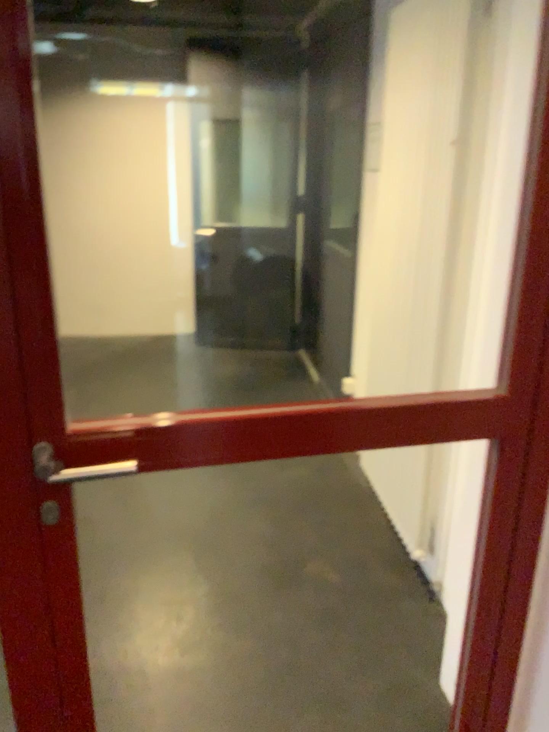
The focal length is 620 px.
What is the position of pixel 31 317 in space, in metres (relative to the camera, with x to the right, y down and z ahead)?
(-0.39, -0.07, 1.00)

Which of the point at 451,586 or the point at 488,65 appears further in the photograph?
the point at 451,586

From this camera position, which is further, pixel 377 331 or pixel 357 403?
pixel 377 331

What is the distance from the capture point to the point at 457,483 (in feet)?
6.66

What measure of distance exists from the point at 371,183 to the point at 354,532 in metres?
1.48

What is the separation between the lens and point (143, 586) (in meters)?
2.34

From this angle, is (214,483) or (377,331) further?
(214,483)

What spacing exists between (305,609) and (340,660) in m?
0.26

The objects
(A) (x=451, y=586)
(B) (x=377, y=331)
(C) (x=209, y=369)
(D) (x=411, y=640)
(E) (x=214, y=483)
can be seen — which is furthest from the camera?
(C) (x=209, y=369)

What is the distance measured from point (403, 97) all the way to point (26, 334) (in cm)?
169

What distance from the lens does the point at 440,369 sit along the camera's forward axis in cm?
215

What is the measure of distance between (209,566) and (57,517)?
4.83 feet

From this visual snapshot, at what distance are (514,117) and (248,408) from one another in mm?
1095

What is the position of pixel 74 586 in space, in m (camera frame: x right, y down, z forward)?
(-0.38, 0.44, 1.18)

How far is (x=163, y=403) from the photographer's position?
4.03 metres

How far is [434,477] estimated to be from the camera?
88.8 inches

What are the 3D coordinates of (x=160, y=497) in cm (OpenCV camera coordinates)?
(-55, 68, 299)

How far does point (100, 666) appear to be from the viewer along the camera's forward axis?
78.0 inches

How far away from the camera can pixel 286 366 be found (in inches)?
192

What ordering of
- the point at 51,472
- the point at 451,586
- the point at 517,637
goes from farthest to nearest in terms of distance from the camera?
the point at 451,586, the point at 517,637, the point at 51,472

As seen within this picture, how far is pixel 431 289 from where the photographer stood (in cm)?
223

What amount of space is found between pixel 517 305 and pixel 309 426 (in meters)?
0.48

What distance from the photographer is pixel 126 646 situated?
2.05 meters
